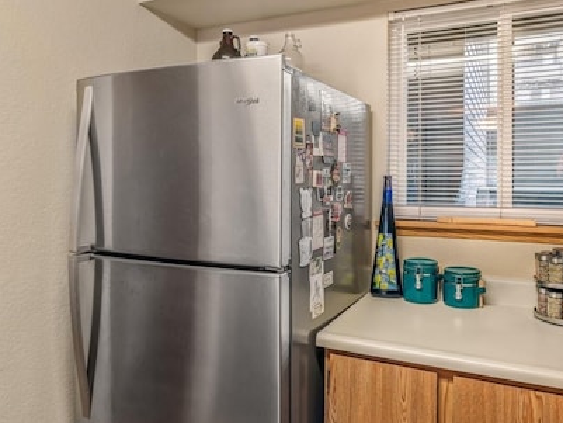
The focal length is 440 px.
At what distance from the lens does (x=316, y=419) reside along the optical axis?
143 cm

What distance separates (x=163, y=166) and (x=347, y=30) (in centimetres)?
111

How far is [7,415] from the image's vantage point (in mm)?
1450

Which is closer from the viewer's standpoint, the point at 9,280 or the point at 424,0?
the point at 9,280

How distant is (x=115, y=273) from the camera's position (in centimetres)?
143

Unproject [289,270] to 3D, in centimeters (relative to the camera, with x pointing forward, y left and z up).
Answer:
(121, -2, -16)

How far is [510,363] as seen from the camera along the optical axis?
113 centimetres

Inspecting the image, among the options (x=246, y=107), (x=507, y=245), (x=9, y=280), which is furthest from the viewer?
(x=507, y=245)

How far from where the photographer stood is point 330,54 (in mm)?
1964

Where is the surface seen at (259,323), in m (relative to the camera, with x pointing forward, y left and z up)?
(1.22, 0.06, -0.30)

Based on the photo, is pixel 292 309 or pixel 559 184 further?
pixel 559 184

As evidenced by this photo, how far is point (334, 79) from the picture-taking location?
1.95 meters

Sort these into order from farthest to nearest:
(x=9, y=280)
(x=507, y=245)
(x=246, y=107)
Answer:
(x=507, y=245)
(x=9, y=280)
(x=246, y=107)

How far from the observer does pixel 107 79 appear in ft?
4.66

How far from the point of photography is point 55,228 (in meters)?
1.55

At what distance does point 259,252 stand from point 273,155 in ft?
0.87

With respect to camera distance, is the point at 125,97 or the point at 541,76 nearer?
the point at 125,97

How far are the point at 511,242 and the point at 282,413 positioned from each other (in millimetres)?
1087

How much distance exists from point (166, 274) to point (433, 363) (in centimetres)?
79

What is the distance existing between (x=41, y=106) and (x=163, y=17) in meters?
0.82

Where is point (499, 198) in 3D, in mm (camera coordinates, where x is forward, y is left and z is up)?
(1749, -867, 52)

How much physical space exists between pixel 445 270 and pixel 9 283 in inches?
59.2

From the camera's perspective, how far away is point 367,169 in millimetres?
1853
